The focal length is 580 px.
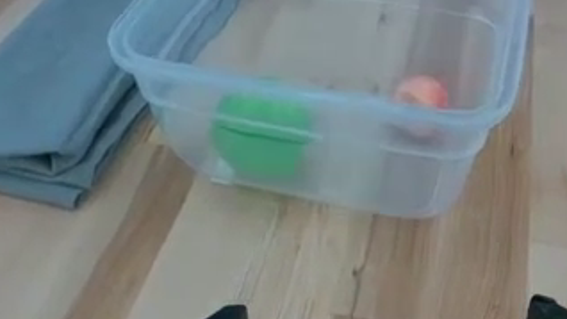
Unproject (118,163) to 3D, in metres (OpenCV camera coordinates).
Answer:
(-0.091, 0.003, 0.330)

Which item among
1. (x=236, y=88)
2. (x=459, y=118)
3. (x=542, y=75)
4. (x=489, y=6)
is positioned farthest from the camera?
(x=542, y=75)

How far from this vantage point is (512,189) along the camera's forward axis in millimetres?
298

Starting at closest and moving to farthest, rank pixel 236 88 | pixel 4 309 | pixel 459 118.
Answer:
1. pixel 459 118
2. pixel 236 88
3. pixel 4 309

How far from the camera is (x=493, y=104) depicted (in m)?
0.22

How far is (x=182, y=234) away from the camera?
292 millimetres

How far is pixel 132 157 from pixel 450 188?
0.18 metres

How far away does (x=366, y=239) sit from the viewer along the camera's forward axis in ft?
0.93

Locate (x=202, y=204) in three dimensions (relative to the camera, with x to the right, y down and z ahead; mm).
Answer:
(-42, 24, 305)

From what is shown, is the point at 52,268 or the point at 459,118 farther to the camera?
the point at 52,268

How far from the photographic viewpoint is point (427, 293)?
0.26 metres

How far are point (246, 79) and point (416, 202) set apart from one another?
97 mm

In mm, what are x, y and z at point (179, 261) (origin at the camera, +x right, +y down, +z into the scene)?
(-50, 50, 281)

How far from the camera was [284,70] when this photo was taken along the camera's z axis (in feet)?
1.24

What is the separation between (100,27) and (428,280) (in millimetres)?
276

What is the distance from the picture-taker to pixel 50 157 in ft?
1.01

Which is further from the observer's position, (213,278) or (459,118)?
(213,278)

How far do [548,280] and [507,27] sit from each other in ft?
0.39

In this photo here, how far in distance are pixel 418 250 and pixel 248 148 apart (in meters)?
0.10

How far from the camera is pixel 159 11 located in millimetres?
289

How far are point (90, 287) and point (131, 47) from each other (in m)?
0.11

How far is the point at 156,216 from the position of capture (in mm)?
302
